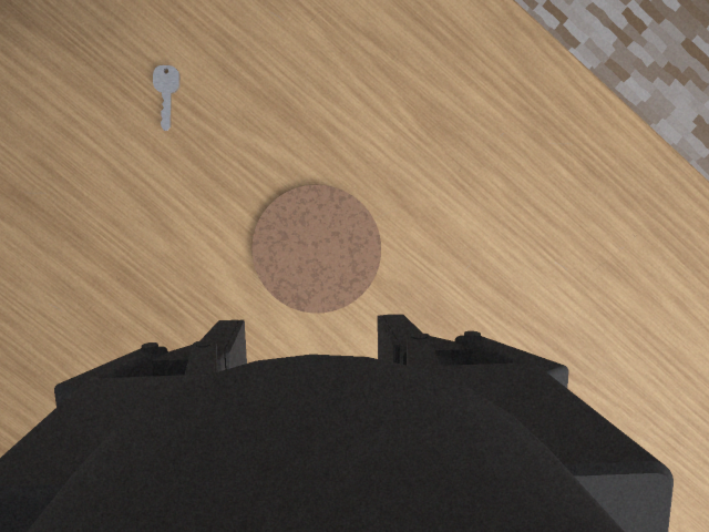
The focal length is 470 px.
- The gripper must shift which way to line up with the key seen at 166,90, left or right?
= left
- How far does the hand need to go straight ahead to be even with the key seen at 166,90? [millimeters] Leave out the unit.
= 223
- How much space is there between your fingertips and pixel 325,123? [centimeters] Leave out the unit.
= 24.3
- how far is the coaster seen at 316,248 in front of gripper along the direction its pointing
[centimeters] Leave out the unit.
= 21.5
